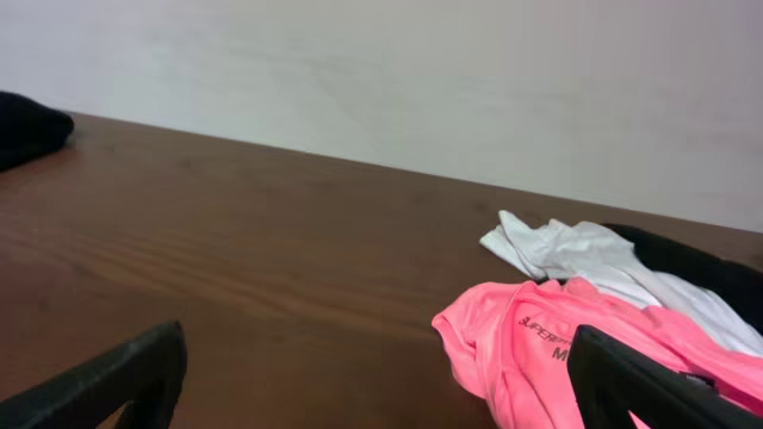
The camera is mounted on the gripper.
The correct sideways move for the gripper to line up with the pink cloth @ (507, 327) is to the right.
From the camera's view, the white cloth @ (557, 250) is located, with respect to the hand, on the right.
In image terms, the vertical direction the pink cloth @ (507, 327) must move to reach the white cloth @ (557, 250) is up.
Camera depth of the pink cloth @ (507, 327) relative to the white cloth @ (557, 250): closer.
